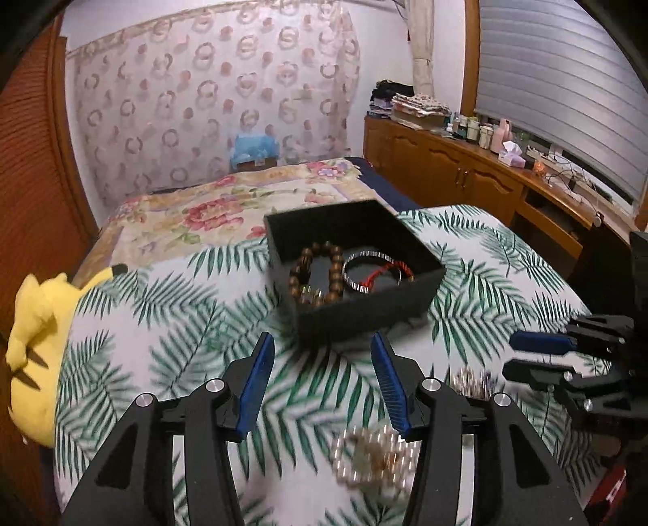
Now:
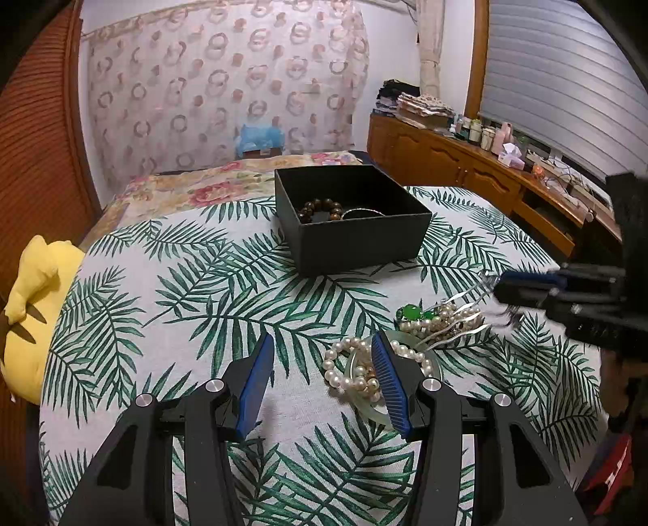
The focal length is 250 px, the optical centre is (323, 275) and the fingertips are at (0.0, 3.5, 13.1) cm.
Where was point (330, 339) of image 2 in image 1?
[336, 425]
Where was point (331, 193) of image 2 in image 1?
[331, 233]
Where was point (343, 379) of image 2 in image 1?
[351, 471]
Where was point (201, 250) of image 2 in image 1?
[191, 316]
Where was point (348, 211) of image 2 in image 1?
[350, 258]
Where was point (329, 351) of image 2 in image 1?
[335, 442]
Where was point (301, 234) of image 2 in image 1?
[298, 314]
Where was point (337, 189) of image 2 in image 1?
[336, 228]
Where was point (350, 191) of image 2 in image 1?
[352, 229]
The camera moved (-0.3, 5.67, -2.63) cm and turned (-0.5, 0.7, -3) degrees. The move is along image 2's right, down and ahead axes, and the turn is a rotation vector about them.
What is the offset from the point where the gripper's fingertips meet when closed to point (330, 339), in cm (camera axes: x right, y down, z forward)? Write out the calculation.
Match in image 1: (336, 425)
Lens distortion: too large to triangulate
Estimated depth ~ 17.9 cm
Right of the camera = (x - centre x) * depth / focal length = (330 - 323) * 17.9 / 250 = 0.5 cm
Down from the camera = (y - centre y) * depth / focal length = (339 - 275) * 17.9 / 250 = 4.6 cm
Offset = (right, down, depth) - fingertips = (0.5, 4.6, 17.9) - (0.0, 3.5, 13.1) = (0.5, 1.1, 4.8) cm
Between the fingers? no
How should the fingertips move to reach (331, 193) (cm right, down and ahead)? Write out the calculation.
Match in image 1: (331, 233)
Lens distortion: too large to triangulate
Estimated depth ~ 30.3 cm
Right of the camera ~ 1.0 cm
Down from the camera ~ -10.4 cm
Offset = (right, down, depth) - fingertips = (1.0, -10.4, 30.3) - (0.0, 3.5, 13.1) = (1.0, -13.9, 17.2) cm
Between the fingers? no
